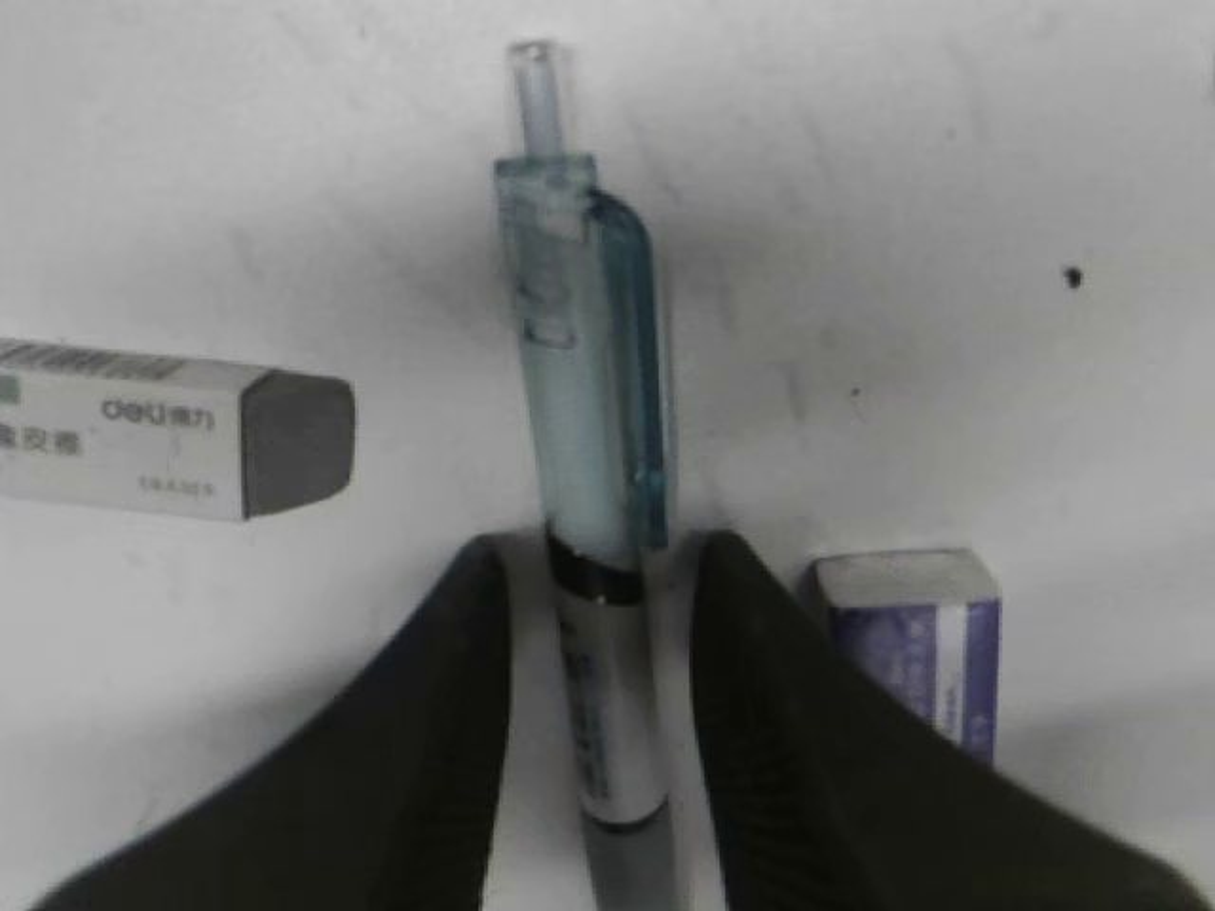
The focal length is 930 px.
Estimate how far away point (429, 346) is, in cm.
10.8
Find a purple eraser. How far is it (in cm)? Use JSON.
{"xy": [919, 634], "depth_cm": 10.7}
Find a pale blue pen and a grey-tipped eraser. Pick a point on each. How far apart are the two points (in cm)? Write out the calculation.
Pale blue pen: at (587, 496), depth ~ 10.5 cm
Grey-tipped eraser: at (171, 426), depth ~ 10.2 cm
Gap across the image ~ 4.6 cm
Depth gap = 10.5 - 10.2 = 0.3 cm
Total distance = sqrt(gap across the image**2 + depth gap**2) = sqrt(4.6**2 + 0.3**2) = 4.6 cm
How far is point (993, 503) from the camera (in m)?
0.112
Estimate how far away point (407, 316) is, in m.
0.107
